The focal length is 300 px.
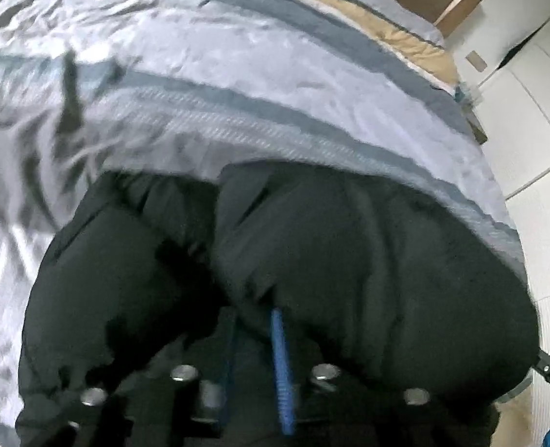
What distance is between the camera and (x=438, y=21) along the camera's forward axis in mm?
1148

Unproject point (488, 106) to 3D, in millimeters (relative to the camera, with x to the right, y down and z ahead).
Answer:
(1381, -761, 1456)

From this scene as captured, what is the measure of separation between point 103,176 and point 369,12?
1178 millimetres

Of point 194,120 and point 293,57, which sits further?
point 293,57

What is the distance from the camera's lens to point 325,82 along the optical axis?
53.5 cm

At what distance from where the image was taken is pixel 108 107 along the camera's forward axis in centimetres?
30.4

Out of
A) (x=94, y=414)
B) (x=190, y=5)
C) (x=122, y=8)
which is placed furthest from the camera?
(x=190, y=5)

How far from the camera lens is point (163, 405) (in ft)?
0.188

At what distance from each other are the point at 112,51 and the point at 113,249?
36.0 cm

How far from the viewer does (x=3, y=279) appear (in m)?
0.175

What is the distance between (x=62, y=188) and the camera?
9.32 inches

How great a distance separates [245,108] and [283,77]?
13.9cm

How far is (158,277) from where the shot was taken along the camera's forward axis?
0.546ft

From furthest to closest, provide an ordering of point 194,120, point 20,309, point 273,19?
1. point 273,19
2. point 194,120
3. point 20,309

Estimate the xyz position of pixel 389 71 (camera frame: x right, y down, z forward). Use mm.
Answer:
(346, -453, 762)

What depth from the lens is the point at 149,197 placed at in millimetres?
214

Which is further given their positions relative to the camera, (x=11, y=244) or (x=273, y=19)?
(x=273, y=19)

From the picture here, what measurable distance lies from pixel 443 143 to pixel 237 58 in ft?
1.871

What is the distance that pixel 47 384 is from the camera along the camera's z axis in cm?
11.2

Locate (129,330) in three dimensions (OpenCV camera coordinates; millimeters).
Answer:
(-80, 59, 145)

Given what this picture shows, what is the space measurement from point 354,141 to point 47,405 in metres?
0.513

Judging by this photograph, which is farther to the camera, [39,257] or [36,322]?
[39,257]

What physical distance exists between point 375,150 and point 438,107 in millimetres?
566
